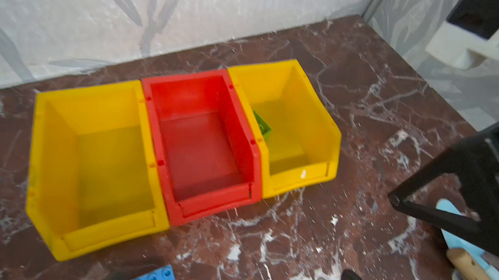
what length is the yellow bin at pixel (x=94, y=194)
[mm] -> Approximately 184 millimetres.
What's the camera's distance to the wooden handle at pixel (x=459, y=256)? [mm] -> Approximately 288 millimetres.
